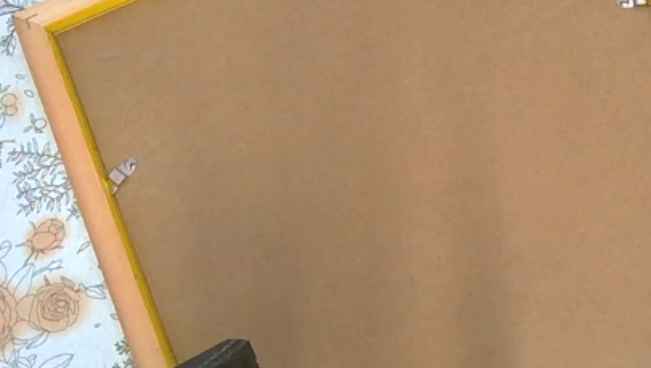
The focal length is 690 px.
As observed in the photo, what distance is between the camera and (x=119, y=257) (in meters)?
0.393

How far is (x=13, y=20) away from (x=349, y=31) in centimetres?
19.5

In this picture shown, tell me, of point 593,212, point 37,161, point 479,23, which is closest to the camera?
point 593,212

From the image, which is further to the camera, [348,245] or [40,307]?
[40,307]

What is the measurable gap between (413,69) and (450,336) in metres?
0.148

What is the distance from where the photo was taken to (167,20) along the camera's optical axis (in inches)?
16.89

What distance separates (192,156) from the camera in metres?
0.402

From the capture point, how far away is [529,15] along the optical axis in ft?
1.250

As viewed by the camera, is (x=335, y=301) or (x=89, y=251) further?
(x=89, y=251)

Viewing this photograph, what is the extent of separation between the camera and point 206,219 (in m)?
0.390

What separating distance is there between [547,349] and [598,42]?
0.171m

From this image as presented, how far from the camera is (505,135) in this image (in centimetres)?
36.5

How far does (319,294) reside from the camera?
14.32 inches

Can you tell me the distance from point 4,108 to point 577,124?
0.320 meters

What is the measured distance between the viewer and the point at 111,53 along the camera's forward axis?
1.413ft

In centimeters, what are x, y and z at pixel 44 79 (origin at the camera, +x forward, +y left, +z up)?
(43.3, 15.2, 5.6)

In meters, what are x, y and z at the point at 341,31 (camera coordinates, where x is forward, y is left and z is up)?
(0.403, -0.011, 0.084)

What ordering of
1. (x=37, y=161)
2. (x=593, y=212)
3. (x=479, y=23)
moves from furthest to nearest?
(x=37, y=161)
(x=479, y=23)
(x=593, y=212)

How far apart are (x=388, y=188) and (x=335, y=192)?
0.093ft

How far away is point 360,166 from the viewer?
1.240ft

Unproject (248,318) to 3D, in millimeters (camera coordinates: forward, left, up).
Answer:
(369, 39, -71)

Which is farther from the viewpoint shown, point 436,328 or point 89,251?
point 89,251

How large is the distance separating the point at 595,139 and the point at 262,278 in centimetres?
19.1
